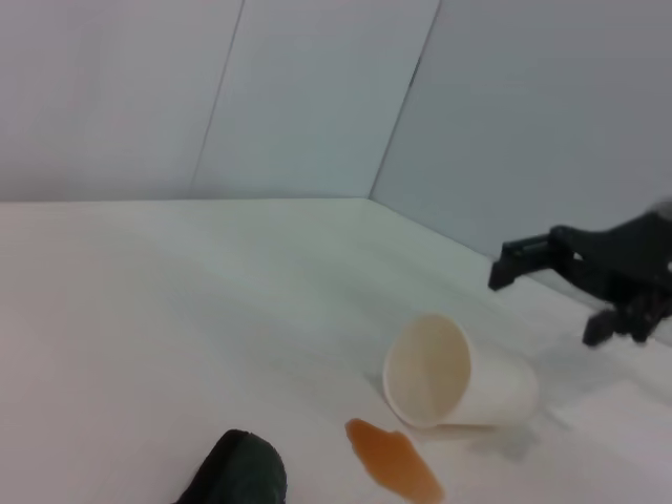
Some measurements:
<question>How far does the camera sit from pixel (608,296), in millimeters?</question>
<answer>422 mm.</answer>
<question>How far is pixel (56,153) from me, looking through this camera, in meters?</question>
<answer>0.518 m.</answer>
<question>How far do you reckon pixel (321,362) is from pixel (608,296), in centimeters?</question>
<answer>19.4 cm.</answer>
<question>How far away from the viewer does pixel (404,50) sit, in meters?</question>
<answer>0.895 m.</answer>
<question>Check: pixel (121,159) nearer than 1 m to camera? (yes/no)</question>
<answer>Yes.</answer>
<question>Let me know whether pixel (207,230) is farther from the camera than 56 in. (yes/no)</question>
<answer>No.</answer>
